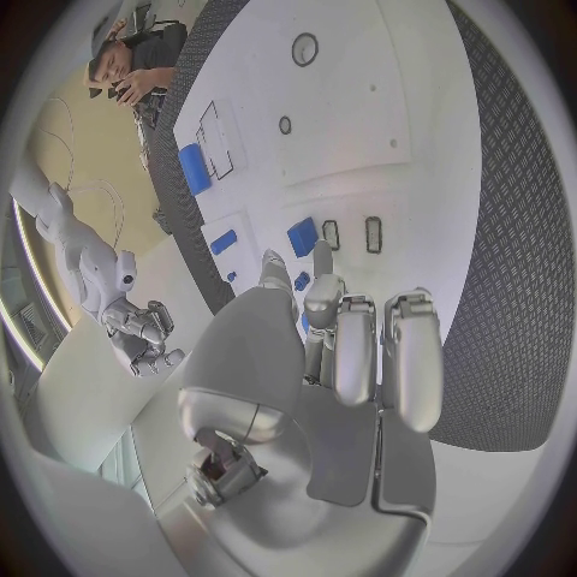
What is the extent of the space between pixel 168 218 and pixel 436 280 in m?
0.65

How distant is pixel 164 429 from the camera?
85.9 cm

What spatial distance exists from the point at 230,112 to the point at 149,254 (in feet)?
4.67

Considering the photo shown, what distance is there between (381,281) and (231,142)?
182mm

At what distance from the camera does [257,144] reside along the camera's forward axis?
0.13 meters

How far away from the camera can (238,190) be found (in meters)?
0.18

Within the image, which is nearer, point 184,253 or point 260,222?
point 260,222

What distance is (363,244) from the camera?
0.12 meters

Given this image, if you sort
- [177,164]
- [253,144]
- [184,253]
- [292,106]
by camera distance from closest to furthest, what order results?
[292,106]
[253,144]
[177,164]
[184,253]

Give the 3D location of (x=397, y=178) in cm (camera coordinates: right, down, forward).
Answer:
(6.9, -5.8, 8.4)

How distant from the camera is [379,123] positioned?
0.233 ft

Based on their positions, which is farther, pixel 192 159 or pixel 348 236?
pixel 192 159

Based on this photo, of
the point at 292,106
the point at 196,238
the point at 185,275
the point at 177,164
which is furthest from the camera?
the point at 185,275

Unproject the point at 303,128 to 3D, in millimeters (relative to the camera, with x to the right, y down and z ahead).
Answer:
(9, -97, 100)

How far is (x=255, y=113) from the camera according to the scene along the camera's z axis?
0.12 m

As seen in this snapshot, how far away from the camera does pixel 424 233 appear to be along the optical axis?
0.09 meters

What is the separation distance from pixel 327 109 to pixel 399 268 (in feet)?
0.35

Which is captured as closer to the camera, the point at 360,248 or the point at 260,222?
the point at 360,248

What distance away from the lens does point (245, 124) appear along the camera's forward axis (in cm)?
12.8

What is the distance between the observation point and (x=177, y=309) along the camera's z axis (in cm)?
126.1

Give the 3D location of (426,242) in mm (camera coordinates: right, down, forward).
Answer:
(96, -27, 91)

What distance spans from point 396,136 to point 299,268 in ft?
0.46

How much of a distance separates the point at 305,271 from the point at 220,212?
156mm
